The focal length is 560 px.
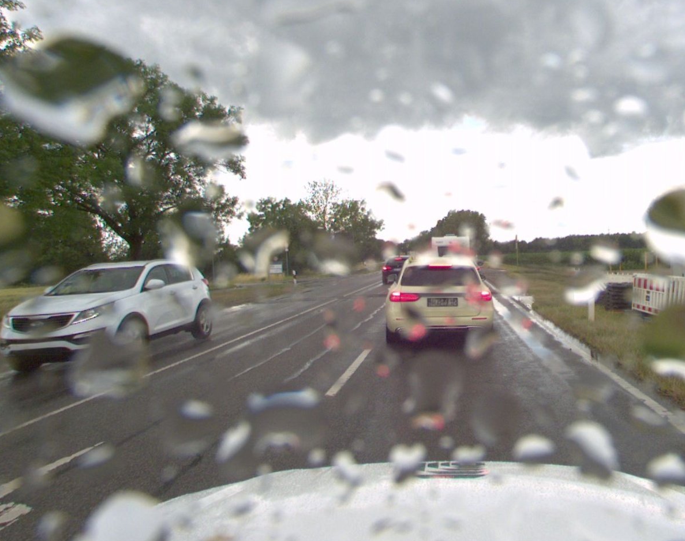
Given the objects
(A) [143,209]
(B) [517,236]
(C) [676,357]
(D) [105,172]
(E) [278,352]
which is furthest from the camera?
(B) [517,236]

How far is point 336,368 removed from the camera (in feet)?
25.2

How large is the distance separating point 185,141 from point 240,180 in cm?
469

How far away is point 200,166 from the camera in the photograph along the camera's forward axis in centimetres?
2856

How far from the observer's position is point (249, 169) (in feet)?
108

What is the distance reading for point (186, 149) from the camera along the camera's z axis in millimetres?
30742

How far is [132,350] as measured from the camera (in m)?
9.77

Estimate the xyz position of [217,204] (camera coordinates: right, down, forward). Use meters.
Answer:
(-7.46, -4.13, 36.60)

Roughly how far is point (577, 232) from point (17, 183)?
58.4 feet

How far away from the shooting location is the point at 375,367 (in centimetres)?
769

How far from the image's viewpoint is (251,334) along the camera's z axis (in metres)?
12.0

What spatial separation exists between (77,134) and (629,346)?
27.1 metres

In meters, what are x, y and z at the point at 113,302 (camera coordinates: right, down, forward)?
(-3.55, 0.49, 9.66)

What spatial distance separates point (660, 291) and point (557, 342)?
5627 millimetres

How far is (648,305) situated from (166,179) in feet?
84.8

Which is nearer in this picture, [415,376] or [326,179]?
[415,376]

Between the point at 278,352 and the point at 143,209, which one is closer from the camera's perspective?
the point at 278,352

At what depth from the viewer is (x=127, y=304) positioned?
9610 millimetres

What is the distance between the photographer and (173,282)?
10725 millimetres

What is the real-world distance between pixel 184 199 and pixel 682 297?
27895mm

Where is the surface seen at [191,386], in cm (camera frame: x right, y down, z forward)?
(-171, 134, 705)

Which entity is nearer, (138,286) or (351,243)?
(138,286)

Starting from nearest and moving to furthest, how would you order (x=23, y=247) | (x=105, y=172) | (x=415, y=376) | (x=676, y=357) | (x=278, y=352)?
(x=676, y=357)
(x=415, y=376)
(x=278, y=352)
(x=105, y=172)
(x=23, y=247)
